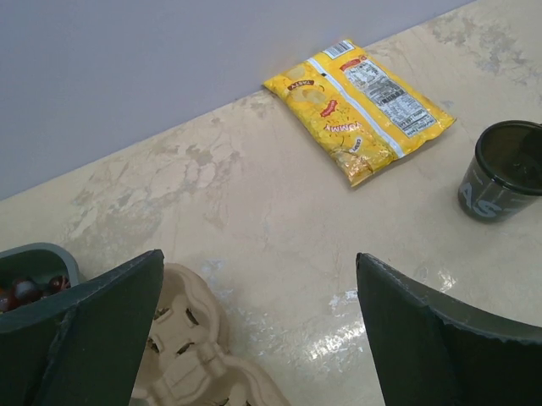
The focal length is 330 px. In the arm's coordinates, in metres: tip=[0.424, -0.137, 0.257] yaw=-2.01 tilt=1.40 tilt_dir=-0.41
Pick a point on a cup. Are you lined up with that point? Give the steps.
Cup: pixel (501, 183)
Where the gripper would land if it went straight down: (296, 345)
Gap right in the image ≈ 0.210 m
Gap up in the image ≈ 0.126 m
Image right, in the arm's axes = (cos(yaw), sin(yaw)) = (cos(-2.01), sin(-2.01)) = (-0.425, -0.905)
Image up, in the arm's axes = (-sin(yaw), cos(yaw)) = (0.905, -0.425)
Move = gap right * image right + gap up * image up = 0.210 * (-0.425, -0.905) + 0.126 * (0.905, -0.425) = (0.025, -0.244) m
New position = tip + move = (0.424, -0.137) + (0.025, -0.244) = (0.449, -0.381) m
Length of the move = sqrt(0.025^2 + (-0.244)^2) = 0.245 m
Lined up (within 0.02 m)? 0.245 >= 0.02, so no
